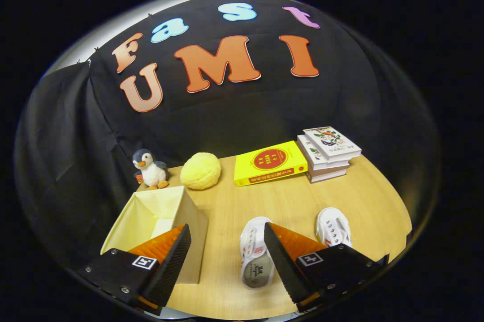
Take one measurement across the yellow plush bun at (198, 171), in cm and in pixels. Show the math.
True size ≈ 15.0 cm
Edge pixels: (180, 171), (220, 171)
Size in pixels = 220 - 180 = 40 px
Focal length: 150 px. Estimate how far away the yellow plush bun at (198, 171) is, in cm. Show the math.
Distance = focal length · true size / size in pixels = 150 · 15.0 / 40 = 56.2 cm
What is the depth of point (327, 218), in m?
0.269
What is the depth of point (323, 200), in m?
0.360
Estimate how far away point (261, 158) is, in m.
0.548
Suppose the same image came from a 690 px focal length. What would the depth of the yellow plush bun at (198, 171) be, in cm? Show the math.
Distance = focal length · true size / size in pixels = 690 · 15.0 / 40 = 258.8 cm
